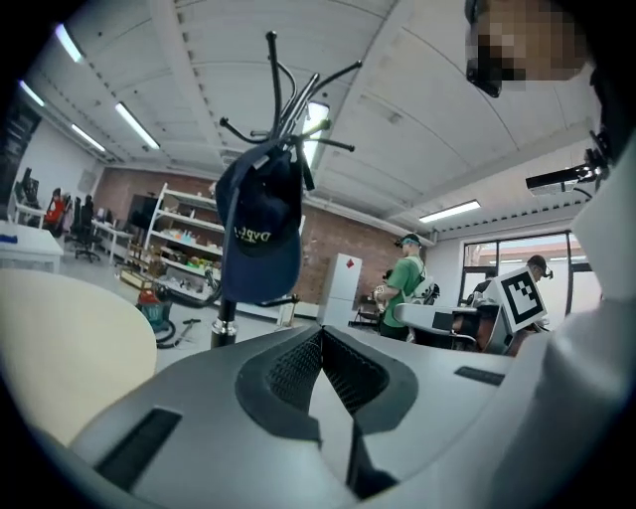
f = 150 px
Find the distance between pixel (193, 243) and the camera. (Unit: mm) 2216 mm
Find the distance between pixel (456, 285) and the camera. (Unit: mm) 3048 mm
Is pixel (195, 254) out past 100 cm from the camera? Yes
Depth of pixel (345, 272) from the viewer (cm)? 282.8 cm
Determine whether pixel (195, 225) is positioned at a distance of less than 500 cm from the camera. Yes
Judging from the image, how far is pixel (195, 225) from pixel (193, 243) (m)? 0.506 m
